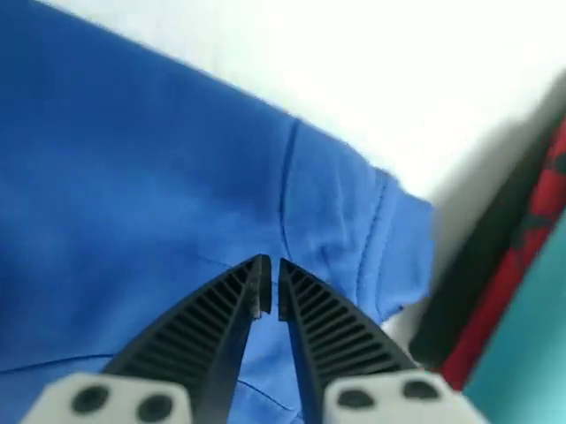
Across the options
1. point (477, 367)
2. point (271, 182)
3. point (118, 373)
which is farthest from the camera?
point (271, 182)

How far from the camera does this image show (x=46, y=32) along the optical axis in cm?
13.7

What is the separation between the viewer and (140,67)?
0.468 feet

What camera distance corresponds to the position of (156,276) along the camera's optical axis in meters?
0.152

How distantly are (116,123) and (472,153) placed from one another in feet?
0.455

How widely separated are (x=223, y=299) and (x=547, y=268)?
103mm

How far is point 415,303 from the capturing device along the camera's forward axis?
17.5cm

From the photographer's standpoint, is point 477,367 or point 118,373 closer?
point 118,373

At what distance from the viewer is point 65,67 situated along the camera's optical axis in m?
0.139

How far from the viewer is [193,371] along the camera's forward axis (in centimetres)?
8.4

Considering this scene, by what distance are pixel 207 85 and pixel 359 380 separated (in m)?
0.115

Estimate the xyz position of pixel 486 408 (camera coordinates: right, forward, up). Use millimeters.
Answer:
(59, 121, -59)

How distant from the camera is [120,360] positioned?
0.279 ft

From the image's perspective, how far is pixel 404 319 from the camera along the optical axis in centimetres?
17.6

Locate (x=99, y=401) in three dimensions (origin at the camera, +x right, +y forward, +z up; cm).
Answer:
(-3.4, 7.1, -3.4)

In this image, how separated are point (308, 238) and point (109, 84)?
0.092 m

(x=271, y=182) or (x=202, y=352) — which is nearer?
(x=202, y=352)

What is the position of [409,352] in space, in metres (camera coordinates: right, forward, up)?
(0.050, 0.170, -0.059)

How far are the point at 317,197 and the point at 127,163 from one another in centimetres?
7.2

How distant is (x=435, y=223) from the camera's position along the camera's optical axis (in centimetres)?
16.9

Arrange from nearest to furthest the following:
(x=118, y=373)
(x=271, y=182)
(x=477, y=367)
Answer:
(x=118, y=373), (x=477, y=367), (x=271, y=182)

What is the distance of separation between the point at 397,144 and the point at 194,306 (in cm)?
10.3

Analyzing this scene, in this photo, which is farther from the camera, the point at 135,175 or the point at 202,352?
the point at 135,175
